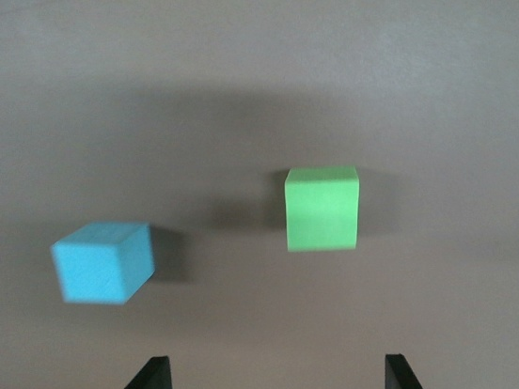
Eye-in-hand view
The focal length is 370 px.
The along-axis distance from the fingertips to the light blue block located at (x=103, y=262) works out to 16.5 cm.
The gripper-frame move from the fingertips to the green block located at (x=322, y=194) is 2.8 cm right, 7.0 cm up and 13.8 cm forward.
Relative to the gripper, the light blue block located at (x=103, y=262) is on the left.
